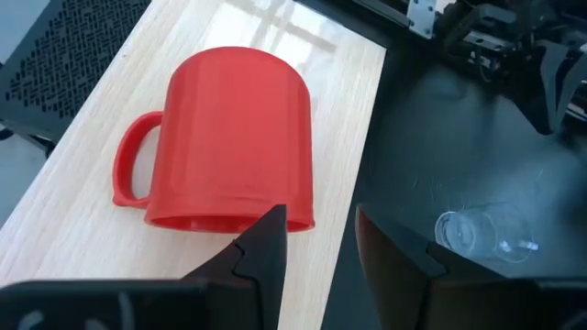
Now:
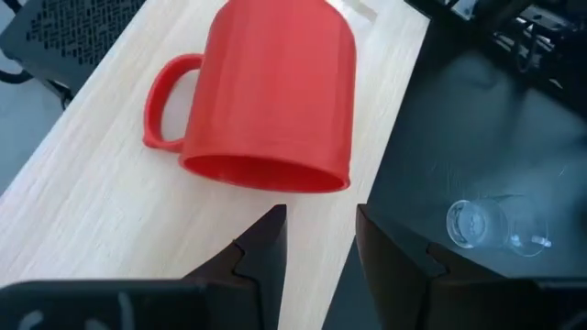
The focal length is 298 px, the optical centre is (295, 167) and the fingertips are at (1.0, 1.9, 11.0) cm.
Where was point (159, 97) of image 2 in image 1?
[127, 155]
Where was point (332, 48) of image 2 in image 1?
[282, 99]
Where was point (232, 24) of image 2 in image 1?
[184, 87]
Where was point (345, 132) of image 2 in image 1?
[302, 180]
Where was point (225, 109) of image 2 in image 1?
[180, 170]
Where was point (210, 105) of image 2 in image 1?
[167, 167]
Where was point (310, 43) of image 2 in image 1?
[258, 95]
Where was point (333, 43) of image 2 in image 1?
[282, 94]
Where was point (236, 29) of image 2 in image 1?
[187, 93]
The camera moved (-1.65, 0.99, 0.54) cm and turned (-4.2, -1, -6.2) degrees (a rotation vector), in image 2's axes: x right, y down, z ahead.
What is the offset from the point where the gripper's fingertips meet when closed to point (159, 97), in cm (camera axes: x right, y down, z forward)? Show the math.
In image 1: (127, 155)
Lens distortion: small
With the camera's turn undone = (127, 155) rotated by (4.2, 1, 6.2) degrees = (136, 115)
Parallax in x = 136 - 159 = -23 px
Pixels from centre = 136 - 295 = -159 px
Depth = (focal length · move right - pixels from centre · move ahead) / parallax = (298 · (-1.65) - (-159) · 0.54) / (-23) = (-491.7 - (-85.86)) / (-23) = -405.84 / (-23) = 17.6 cm
Right of the camera = (x - centre x) · depth / focal length = (159 - 295) · 17.6 / 298 = -8.0 cm
Down from the camera = (y - centre y) · depth / focal length = (97 - 167) · 17.6 / 298 = -4.1 cm
Offset = (right, down, depth) - fingertips = (-8.0, -4.1, 17.6) - (1.0, 1.9, 11.0) = (-9.0, -6.0, 6.6) cm
Is that point where the fingertips would close? no
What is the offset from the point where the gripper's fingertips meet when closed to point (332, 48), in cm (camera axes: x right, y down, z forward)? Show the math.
In image 1: (282, 99)
Lens distortion: small
With the camera's turn undone = (282, 99) rotated by (4.2, 1, 6.2) degrees = (296, 75)
Parallax in x = 296 - 332 = -36 px
Pixels from centre = 296 - 295 = 1 px
Depth = (focal length · move right - pixels from centre · move ahead) / parallax = (298 · (-1.65) - 1 · 0.54) / (-36) = (-491.7 - 0.54) / (-36) = -492.24 / (-36) = 13.7 cm
Right of the camera = (x - centre x) · depth / focal length = (332 - 295) · 13.7 / 298 = 1.7 cm
Down from the camera = (y - centre y) · depth / focal length = (48 - 167) · 13.7 / 298 = -5.5 cm
Offset = (right, down, depth) - fingertips = (1.7, -5.5, 13.7) - (1.0, 1.9, 11.0) = (0.7, -7.4, 2.7) cm
Is that point where the fingertips would close? no
